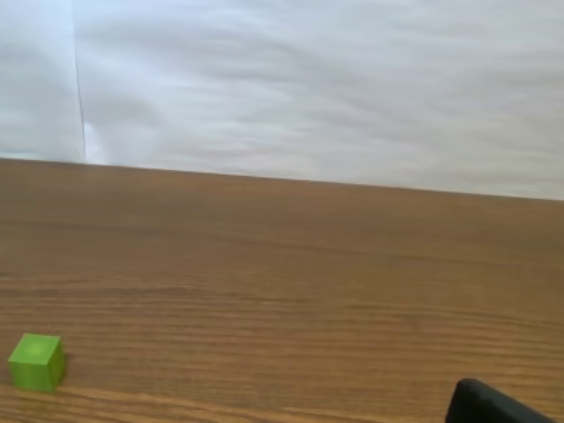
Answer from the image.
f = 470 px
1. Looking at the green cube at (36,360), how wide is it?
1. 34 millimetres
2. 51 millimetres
1
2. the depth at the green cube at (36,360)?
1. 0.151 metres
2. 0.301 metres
2
